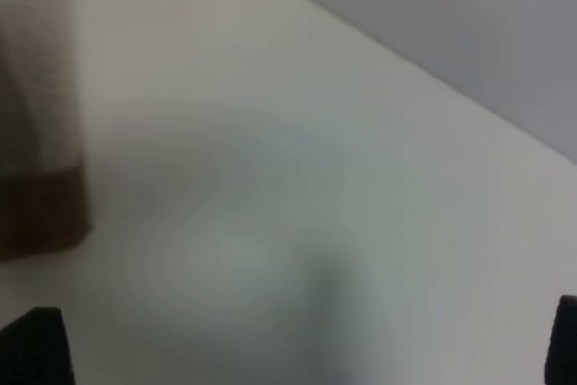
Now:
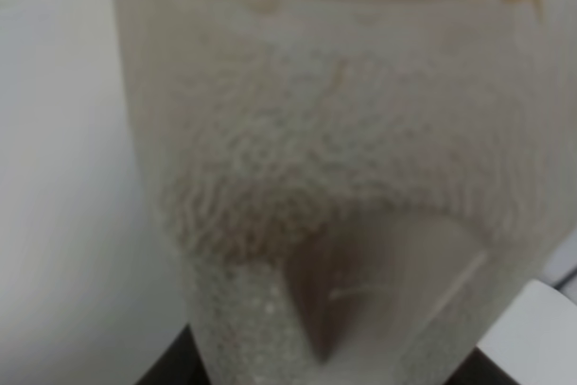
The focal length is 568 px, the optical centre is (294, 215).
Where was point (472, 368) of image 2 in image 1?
on the gripper
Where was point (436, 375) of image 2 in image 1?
on the gripper
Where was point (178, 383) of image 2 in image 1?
on the gripper
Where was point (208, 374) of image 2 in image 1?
on the gripper
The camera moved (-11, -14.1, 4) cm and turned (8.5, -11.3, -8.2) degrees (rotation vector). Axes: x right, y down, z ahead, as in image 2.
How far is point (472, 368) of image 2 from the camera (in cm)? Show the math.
Same point in image 1: it moves with the camera, so can't triangulate
Depth by eye: about 9.1 cm
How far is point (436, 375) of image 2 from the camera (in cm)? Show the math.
Same point in image 1: it moves with the camera, so can't triangulate
Depth by eye: about 9.4 cm
